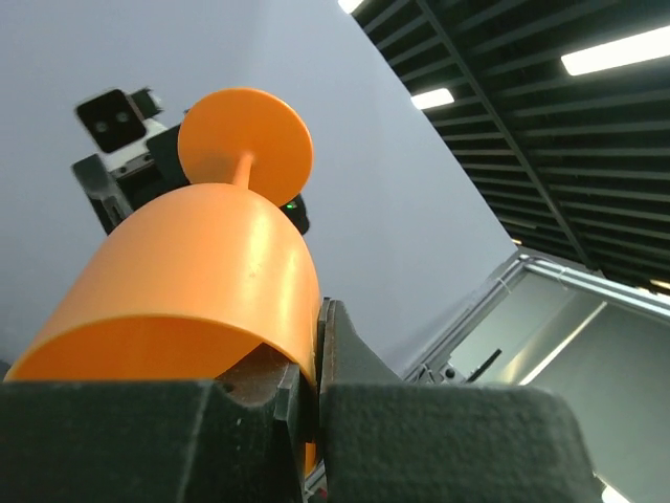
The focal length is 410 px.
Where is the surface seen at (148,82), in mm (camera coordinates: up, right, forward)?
(304, -333, 710)

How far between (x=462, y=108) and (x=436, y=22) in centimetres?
74.1

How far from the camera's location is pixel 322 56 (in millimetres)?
763

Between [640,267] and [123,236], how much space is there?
11.498ft

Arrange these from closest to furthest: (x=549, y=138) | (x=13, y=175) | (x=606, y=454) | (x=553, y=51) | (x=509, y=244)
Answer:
(x=13, y=175), (x=509, y=244), (x=553, y=51), (x=549, y=138), (x=606, y=454)

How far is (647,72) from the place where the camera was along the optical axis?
1.798m

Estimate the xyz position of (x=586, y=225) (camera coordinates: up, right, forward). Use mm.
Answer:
(221, 1780, 2916)

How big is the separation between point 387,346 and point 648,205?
227.2cm

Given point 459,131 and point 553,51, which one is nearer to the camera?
point 553,51

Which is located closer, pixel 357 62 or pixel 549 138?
pixel 357 62

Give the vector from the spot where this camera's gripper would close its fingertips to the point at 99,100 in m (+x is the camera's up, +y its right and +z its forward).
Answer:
(0.141, -0.179, 0.167)

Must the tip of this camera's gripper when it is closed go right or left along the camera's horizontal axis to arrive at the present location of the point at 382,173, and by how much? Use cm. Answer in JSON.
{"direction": "right", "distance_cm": 9.7}

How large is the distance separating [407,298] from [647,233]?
2329mm

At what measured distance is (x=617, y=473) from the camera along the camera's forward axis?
2725mm

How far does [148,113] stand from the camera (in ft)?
1.101

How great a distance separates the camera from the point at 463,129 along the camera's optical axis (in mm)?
3121

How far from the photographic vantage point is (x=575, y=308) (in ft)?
11.904

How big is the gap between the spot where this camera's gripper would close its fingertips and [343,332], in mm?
43

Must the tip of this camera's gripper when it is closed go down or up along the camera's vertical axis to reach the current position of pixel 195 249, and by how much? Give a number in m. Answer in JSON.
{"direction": "up", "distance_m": 0.020}

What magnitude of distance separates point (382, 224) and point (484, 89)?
2.156m

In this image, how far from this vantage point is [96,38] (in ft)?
2.223

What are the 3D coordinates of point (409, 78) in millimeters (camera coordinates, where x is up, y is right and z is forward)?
(1371, 548, 3138)

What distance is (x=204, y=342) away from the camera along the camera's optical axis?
0.141 metres

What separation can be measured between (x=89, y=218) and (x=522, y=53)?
233.1 cm

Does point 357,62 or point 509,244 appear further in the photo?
point 509,244

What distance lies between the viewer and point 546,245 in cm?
341.3

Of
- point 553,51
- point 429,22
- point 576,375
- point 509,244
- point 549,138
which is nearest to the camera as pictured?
point 509,244
